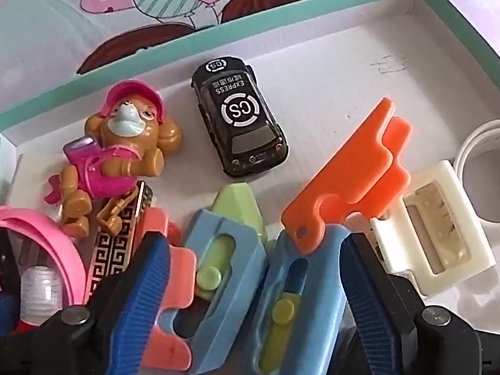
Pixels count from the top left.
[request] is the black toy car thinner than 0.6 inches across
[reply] no
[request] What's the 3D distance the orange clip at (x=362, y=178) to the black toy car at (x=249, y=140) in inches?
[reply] The distance from the orange clip at (x=362, y=178) to the black toy car at (x=249, y=140) is 2.2 inches.
